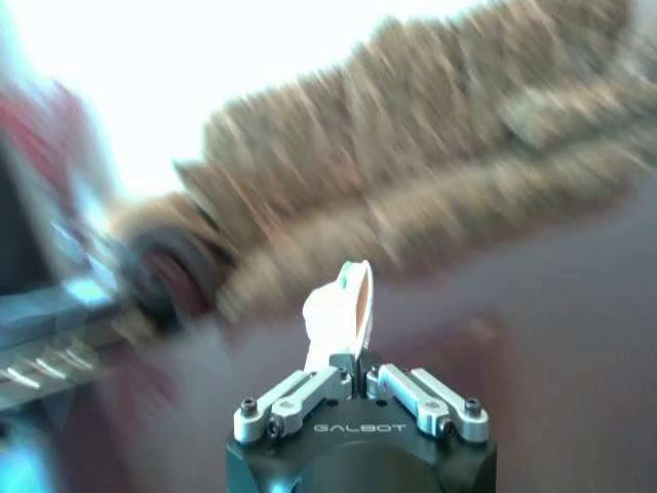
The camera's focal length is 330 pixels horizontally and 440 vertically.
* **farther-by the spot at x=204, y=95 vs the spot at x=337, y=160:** 0.9 feet.
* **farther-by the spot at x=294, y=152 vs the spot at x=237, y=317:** 1.7 feet.
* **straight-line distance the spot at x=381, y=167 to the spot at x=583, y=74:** 3.0 feet.
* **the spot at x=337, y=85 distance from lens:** 5.1 feet.
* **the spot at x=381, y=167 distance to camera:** 5.0 feet.
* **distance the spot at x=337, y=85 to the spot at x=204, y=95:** 2.5 feet.
